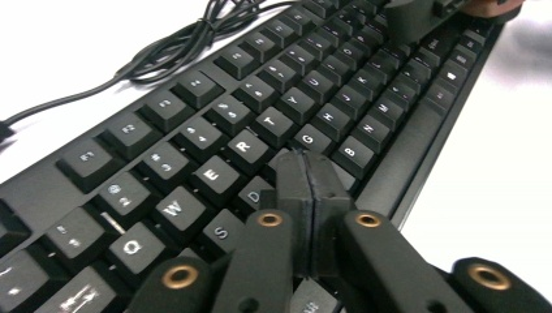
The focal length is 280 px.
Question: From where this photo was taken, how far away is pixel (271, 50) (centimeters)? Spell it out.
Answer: Sixteen centimetres.

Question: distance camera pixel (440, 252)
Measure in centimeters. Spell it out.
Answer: Thirteen centimetres.

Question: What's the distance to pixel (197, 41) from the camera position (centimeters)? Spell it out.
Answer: Seventeen centimetres.

